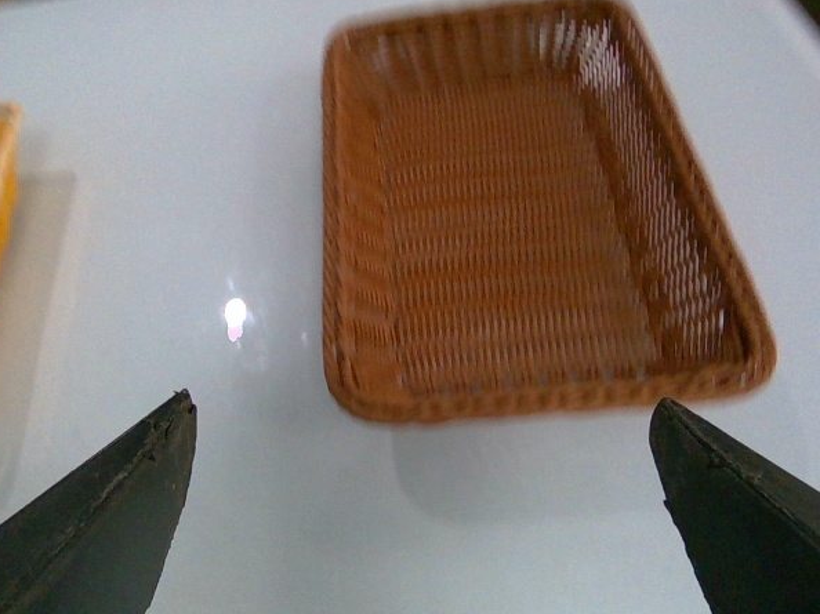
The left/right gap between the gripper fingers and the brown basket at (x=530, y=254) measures 10.1 cm to the right.
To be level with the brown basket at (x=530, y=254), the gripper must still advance 28.1 cm.
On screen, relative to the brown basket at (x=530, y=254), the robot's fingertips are lower.
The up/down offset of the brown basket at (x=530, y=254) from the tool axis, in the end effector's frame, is 10.7 cm down.
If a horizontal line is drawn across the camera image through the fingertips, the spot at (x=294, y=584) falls below it.
